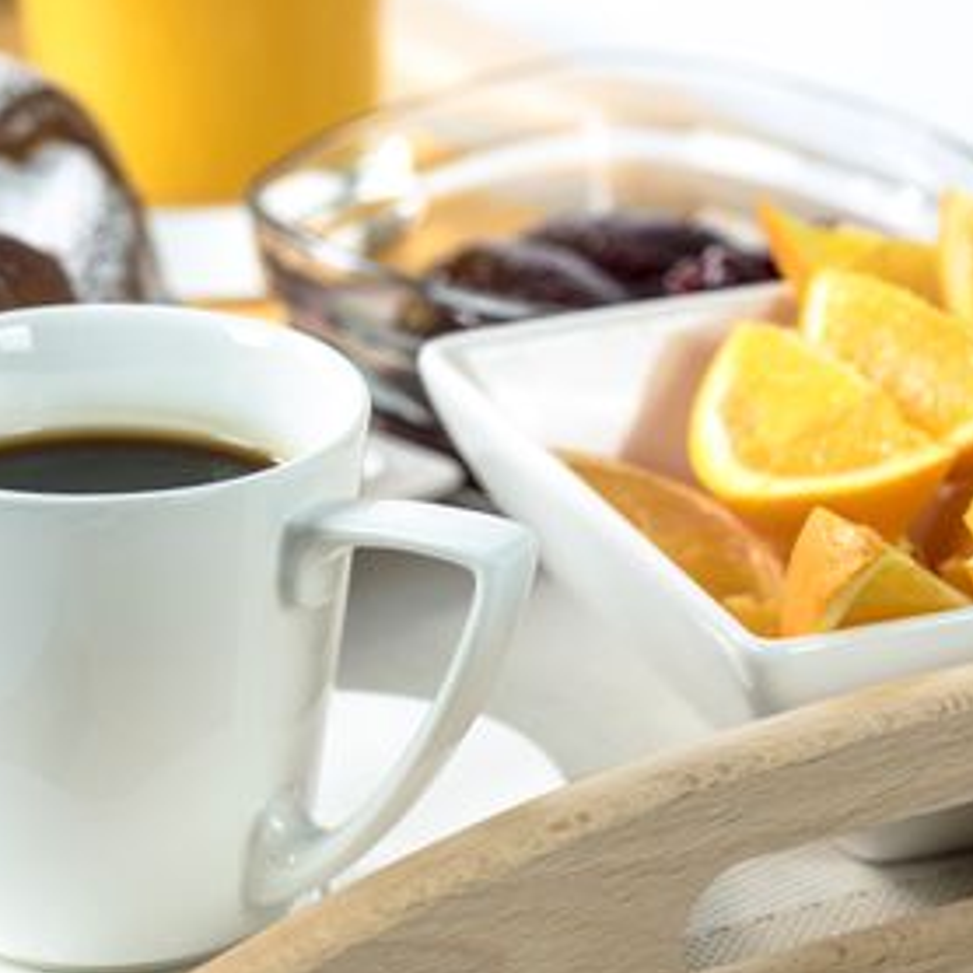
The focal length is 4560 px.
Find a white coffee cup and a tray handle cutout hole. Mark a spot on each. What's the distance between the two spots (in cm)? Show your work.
White coffee cup: pixel (127, 628), depth ≈ 65.5 cm
Tray handle cutout hole: pixel (932, 887), depth ≈ 71.9 cm
Gap across the image ≈ 12.9 cm
Depth gap = 71.9 − 65.5 = 6.4 cm
Straight-line distance = √(gap across the image² + depth gap²) = √(12.9² + 6.4²) = 14.4 cm
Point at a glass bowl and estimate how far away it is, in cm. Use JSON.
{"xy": [565, 166], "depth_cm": 99.7}
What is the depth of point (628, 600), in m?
0.724
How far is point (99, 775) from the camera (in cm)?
66.8
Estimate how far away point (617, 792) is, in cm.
62.1
